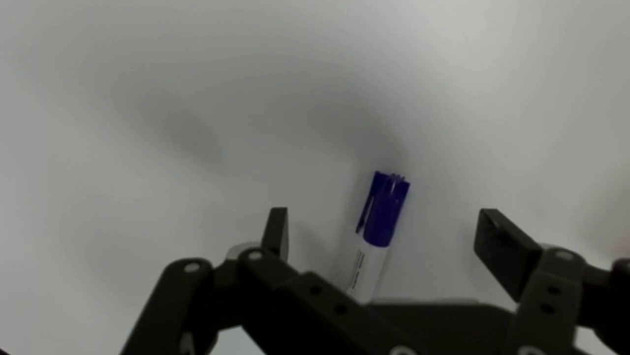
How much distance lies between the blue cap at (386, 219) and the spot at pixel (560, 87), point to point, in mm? 103 millimetres
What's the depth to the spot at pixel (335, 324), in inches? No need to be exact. 3 inches
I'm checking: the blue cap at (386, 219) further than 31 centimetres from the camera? No
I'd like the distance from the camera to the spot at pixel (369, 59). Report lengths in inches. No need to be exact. 7 inches
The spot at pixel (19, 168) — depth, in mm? 210 millimetres
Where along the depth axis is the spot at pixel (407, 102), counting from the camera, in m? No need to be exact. 0.18 metres
